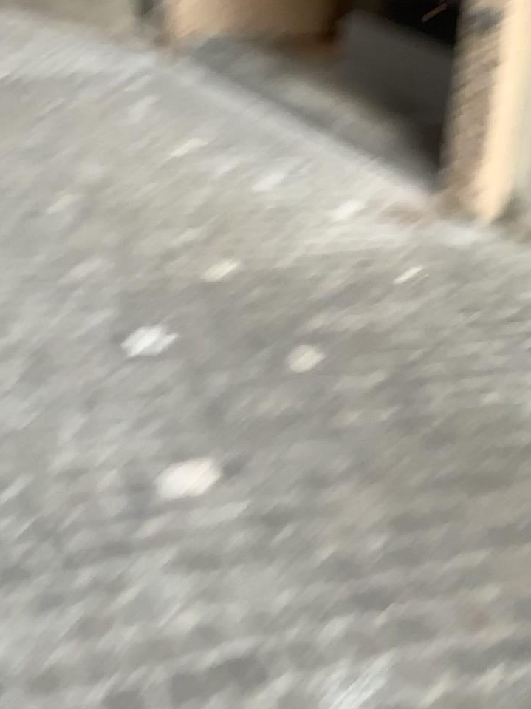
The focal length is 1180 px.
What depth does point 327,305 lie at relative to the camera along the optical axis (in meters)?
3.79

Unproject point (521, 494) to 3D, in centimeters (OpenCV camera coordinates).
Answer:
(58, 32, 271)

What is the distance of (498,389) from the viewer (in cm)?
326

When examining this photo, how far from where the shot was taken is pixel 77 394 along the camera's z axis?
308cm

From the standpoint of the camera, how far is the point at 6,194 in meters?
4.73

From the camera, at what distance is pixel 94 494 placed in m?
2.62

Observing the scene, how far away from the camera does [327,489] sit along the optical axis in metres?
2.70

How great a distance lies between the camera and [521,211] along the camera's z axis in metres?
4.54

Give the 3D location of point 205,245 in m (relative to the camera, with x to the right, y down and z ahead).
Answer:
(-0.22, -0.39, 4.27)

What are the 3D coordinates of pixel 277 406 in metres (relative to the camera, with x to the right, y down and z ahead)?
(0.03, 0.13, 3.08)

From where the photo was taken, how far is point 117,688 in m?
2.06

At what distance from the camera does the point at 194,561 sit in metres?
2.41
